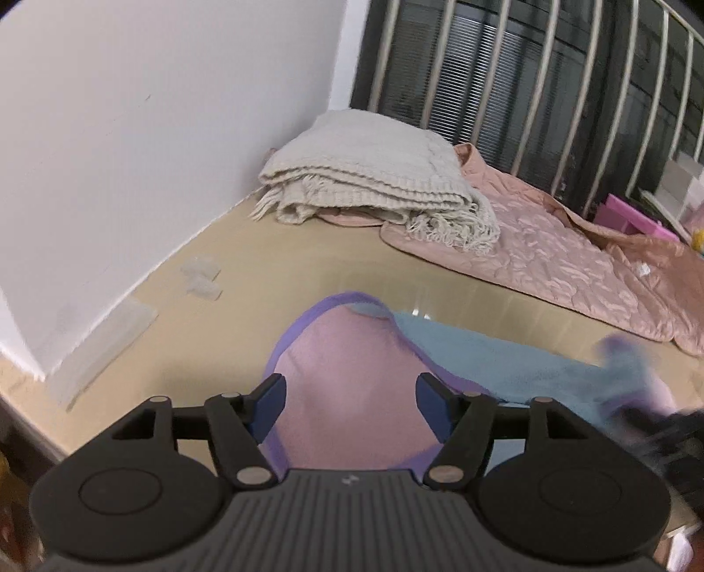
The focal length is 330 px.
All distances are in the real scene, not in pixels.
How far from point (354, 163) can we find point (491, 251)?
0.720 ft

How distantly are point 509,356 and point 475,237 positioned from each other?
0.206 m

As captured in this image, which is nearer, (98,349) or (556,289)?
(98,349)

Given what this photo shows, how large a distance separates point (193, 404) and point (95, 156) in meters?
0.188

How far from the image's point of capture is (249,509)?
48 millimetres

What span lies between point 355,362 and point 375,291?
9.9cm

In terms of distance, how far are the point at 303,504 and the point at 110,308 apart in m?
0.263

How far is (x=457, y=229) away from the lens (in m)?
0.417

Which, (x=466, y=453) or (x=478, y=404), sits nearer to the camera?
(x=466, y=453)

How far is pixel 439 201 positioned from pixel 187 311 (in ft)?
1.067

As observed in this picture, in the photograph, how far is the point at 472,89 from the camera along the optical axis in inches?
26.61

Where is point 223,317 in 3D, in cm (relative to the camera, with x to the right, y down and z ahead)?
(-10.2, 1.5, 25.1)

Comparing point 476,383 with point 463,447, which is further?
point 476,383

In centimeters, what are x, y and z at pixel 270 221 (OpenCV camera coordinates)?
(-10.4, -9.9, 40.7)

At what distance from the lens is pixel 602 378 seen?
0.250 m

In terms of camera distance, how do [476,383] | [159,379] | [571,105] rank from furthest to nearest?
[571,105] → [476,383] → [159,379]

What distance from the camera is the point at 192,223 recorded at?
334mm

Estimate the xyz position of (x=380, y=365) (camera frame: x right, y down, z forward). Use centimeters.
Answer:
(2.2, 4.9, 23.9)

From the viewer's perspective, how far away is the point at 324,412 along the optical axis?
0.645 ft

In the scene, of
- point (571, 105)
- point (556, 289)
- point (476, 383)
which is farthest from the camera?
point (571, 105)

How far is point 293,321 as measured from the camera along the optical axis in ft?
0.858

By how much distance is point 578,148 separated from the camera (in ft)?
2.414

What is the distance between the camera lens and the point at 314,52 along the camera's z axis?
1.750ft
